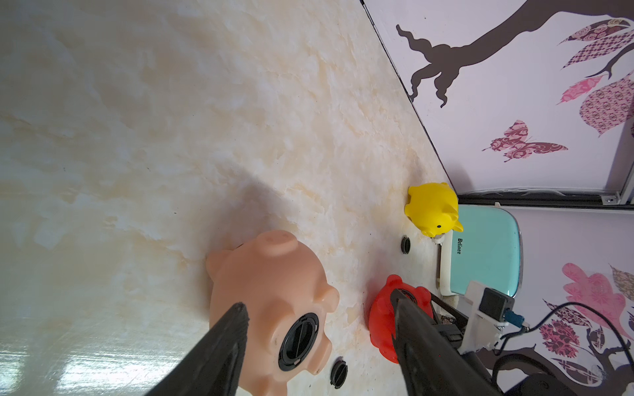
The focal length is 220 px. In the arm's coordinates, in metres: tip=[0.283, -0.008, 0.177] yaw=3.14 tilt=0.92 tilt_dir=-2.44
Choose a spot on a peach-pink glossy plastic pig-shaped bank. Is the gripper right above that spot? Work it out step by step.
Peach-pink glossy plastic pig-shaped bank: at (271, 275)
Where the gripper would land: (197, 256)
Offset right in the picture ≈ 0.027 m
Offset up in the picture ≈ -0.005 m
Picture right, in the arm's axes = (cos(yaw), sin(yaw)) = (cos(3.14), sin(3.14)) = (-1.000, 0.002)
Picture up, in the arm's axes = (-sin(yaw), cos(yaw)) = (-0.002, -1.000)
Move = offset right × picture right + offset up × picture up = 0.027 × (-1.000, 0.002) + (-0.005) × (-0.002, -1.000) = (-0.027, 0.005) m
Goal = tip + move = (0.283, -0.008) + (-0.027, 0.005) = (0.256, -0.003) m
Distance to move = √((-0.027)² + 0.005²) = 0.027 m
Lined up (within 0.02 m)? 0.027 ≥ 0.02, so no
